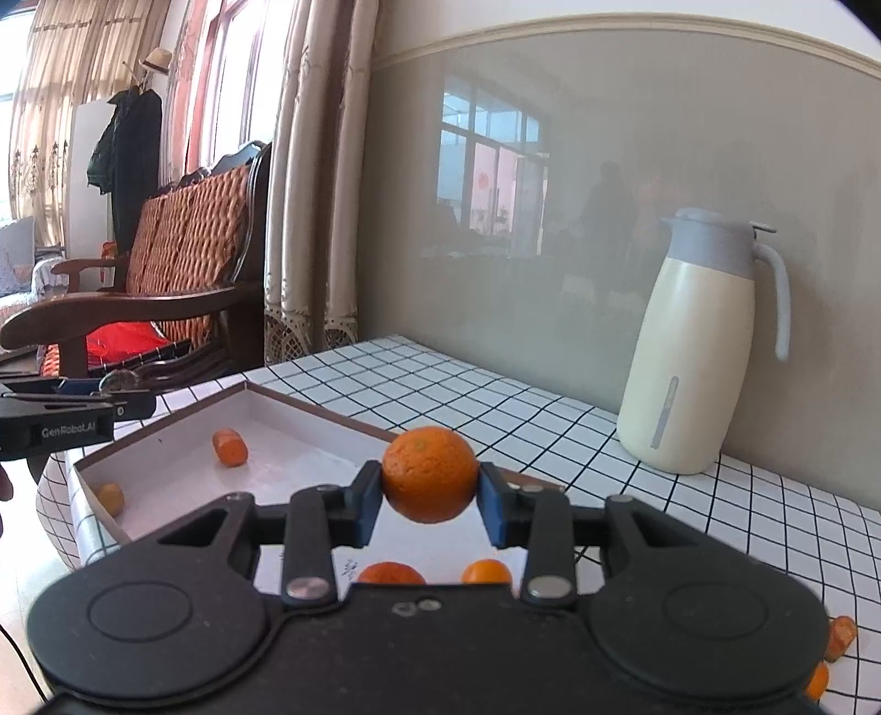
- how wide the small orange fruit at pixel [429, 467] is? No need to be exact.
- About 3 cm across.
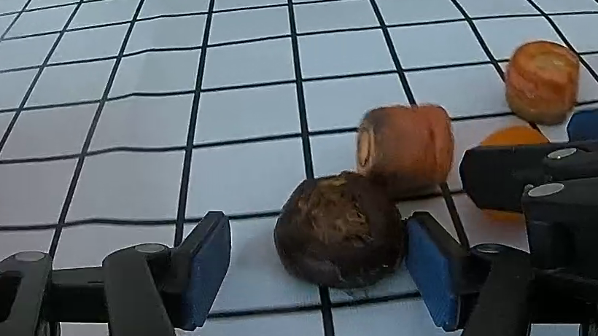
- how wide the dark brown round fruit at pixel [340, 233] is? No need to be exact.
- About 4 cm across.
